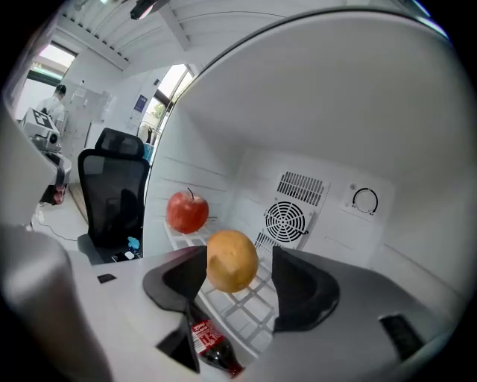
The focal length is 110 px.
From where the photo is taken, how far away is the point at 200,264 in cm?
7.7

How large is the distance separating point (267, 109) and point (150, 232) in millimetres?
314

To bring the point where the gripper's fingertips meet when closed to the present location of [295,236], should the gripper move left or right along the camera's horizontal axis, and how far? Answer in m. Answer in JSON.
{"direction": "right", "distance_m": 0.113}

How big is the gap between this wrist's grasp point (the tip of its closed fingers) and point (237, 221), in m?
0.192

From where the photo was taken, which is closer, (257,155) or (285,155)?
(285,155)

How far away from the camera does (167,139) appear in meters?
0.175

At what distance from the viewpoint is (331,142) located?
0.121 meters

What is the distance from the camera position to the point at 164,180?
19.5cm

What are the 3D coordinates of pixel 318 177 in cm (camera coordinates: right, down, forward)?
(14.7, -2.5, 18.2)

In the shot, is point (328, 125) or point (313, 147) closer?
point (328, 125)

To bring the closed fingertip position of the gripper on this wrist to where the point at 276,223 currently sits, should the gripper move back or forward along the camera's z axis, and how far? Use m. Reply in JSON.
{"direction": "forward", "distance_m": 0.110}

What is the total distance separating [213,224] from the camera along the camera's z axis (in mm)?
304

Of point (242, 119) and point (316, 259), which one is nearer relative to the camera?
point (316, 259)

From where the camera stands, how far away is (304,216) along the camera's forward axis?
0.187 m

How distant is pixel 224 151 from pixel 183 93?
0.152 metres

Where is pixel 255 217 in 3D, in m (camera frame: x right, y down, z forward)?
(0.038, 0.062, 0.261)

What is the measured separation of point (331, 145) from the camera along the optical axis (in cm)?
12.7

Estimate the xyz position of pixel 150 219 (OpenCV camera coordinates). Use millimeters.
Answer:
(-188, 60, 197)

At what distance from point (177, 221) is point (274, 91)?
0.736 feet

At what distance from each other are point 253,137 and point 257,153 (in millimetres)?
59

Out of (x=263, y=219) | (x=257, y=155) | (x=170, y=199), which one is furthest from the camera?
(x=257, y=155)

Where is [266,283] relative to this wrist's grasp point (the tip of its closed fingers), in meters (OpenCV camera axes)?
(0.050, 0.100, 0.044)

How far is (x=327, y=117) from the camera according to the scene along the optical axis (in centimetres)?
8.6

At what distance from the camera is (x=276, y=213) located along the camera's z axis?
0.726 ft

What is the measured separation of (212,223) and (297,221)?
219 millimetres

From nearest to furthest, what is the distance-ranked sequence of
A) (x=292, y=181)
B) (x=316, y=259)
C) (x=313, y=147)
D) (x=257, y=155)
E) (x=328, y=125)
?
(x=316, y=259)
(x=328, y=125)
(x=313, y=147)
(x=292, y=181)
(x=257, y=155)

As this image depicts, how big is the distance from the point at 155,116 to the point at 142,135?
118.7 cm
